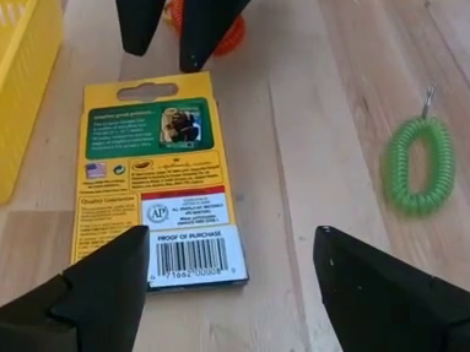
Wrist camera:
Suppose a caption reads 'the green coil seen at (419, 204) appears on the right side of the orange coil seen at (236, 41)'. Is the caption in error? No.
If the photo were rotated 180 degrees, which side of the orange coil seen at (236, 41) would the green coil seen at (419, 204) be on, right or left? Left.
